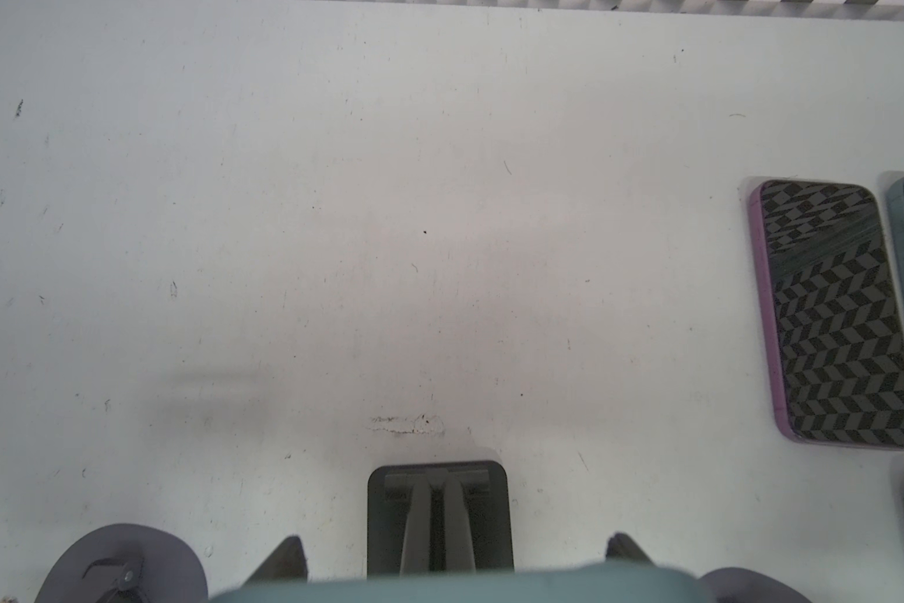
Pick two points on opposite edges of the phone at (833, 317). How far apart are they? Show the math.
Actual size ≈ 15.0 cm
Opposite edges: (816, 182), (850, 445)
Apparent size = √((850 − 816)² + (445 − 182)²) = 265 px
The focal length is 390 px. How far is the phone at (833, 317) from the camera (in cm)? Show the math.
Depth = focal length × actual size / apparent size = 390 × 15.0 / 265 = 22.1 cm
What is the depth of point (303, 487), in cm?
20.3
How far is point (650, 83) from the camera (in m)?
0.28
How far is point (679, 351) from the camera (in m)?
0.23
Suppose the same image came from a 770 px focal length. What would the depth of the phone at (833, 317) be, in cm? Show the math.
Depth = focal length × actual size / apparent size = 770 × 15.0 / 265 = 43.6 cm
